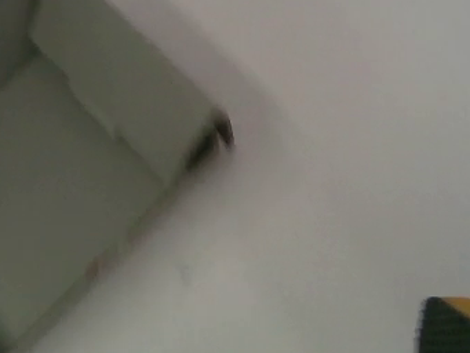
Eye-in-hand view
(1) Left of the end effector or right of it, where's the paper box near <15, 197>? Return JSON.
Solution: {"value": "left"}
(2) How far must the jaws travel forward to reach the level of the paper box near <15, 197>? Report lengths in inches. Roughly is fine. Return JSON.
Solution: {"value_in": 5}
